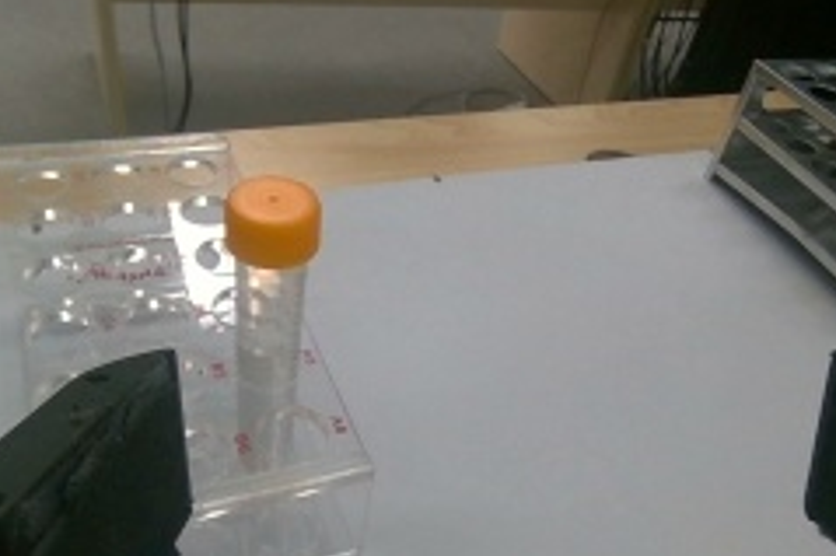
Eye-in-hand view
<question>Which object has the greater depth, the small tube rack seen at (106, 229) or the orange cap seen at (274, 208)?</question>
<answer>small tube rack</answer>
